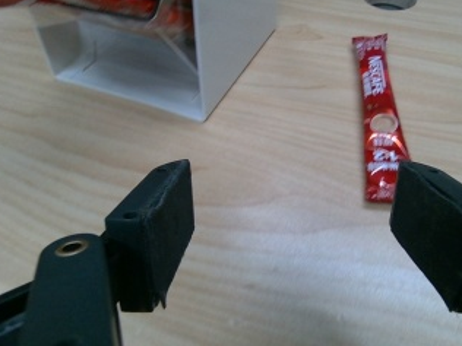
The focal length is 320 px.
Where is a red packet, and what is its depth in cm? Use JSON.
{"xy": [385, 142], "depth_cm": 18.5}
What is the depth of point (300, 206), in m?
0.17
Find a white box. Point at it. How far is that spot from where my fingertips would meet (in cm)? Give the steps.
Where the fingertips would meet: pixel (292, 189), depth: about 11.2 cm
White box: pixel (117, 60), depth: about 25.4 cm
Forward = object depth - fingertip depth = 25.4 - 11.2 = 14.2 cm
Right of the fingertips: about -12.8 cm
Down from the fingertips: about -9.5 cm
Straight-line distance = sqrt(forward^2 + right^2 + down^2) = sqrt(14.2^2 + (-12.8)^2 + (-9.5)^2) = 21.3 cm
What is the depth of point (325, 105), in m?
0.22
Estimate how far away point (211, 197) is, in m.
0.18
